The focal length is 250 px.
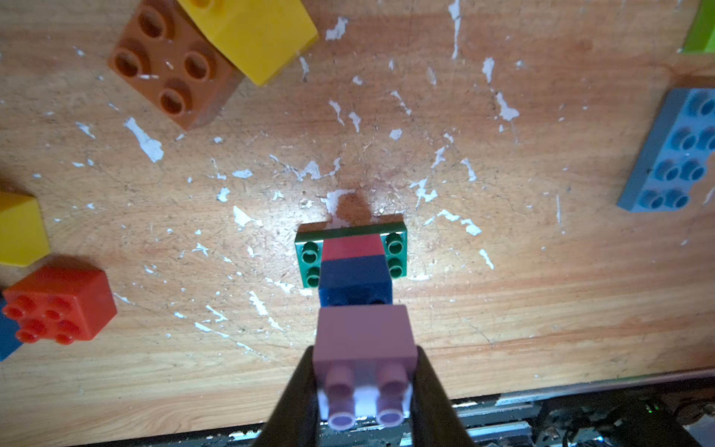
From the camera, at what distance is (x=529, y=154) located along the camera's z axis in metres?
0.138

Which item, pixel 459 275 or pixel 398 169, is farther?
pixel 459 275

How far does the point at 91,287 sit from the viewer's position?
0.451 ft

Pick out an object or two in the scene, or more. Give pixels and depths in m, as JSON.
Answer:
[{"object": "flat base brick", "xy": [394, 250], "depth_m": 0.142}]

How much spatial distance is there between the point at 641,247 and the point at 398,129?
194 millimetres

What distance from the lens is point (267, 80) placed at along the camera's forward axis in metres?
0.102

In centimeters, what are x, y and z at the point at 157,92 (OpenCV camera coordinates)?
(-7.6, -4.4, 9.4)

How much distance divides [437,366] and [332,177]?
0.571 feet

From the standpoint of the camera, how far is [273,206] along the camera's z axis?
137 millimetres

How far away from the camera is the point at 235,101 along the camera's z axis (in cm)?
11.5

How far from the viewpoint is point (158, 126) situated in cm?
11.6

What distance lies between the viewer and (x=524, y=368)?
0.221 meters

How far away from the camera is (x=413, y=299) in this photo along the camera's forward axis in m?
0.175

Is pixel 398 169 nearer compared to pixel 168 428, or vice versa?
pixel 398 169

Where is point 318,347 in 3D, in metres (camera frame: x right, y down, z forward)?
(-0.013, 0.039, 0.079)

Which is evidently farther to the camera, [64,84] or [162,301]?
[162,301]

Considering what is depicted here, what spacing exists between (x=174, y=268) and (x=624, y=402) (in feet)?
1.378

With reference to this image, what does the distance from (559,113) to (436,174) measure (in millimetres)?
69
